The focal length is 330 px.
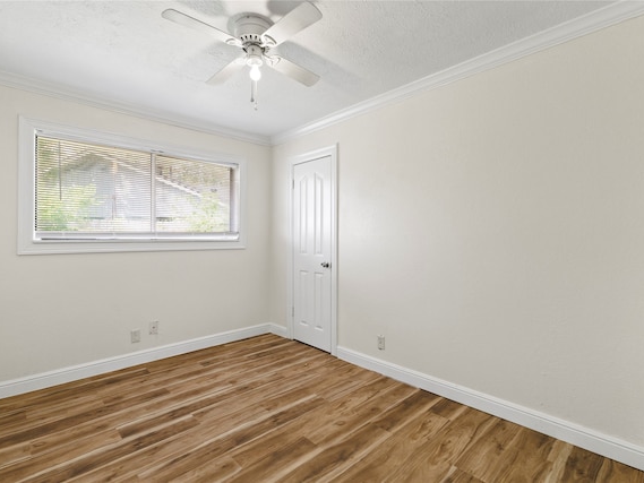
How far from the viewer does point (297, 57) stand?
7.70 feet

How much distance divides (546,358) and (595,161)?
1239 millimetres

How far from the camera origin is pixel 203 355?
11.5 feet

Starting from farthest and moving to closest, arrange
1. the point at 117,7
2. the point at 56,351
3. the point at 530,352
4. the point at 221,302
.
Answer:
the point at 221,302, the point at 56,351, the point at 530,352, the point at 117,7

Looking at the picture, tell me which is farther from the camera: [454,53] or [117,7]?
[454,53]

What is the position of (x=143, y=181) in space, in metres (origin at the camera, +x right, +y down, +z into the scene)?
(-1.81, -0.60, 3.31)

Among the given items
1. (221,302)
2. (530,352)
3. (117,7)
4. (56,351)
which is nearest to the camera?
(117,7)

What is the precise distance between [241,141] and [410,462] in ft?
11.8

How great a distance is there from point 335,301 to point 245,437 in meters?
1.65

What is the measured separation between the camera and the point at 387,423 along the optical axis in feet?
7.48

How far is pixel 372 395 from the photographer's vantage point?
2678 mm

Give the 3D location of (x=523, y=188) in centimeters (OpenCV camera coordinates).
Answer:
(134, -36, 226)

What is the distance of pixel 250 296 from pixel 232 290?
0.28 metres

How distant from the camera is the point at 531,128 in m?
2.22

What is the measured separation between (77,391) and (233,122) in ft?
9.60

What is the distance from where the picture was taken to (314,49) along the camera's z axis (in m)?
2.25

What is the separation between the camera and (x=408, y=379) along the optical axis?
288cm

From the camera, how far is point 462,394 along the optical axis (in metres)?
2.55

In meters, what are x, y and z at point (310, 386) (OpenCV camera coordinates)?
(-0.10, 1.23, 2.82)

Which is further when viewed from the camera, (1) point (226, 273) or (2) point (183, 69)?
(1) point (226, 273)

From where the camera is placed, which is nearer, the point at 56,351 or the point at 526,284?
the point at 526,284

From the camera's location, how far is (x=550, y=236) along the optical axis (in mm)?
2147

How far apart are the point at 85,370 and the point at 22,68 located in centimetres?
250
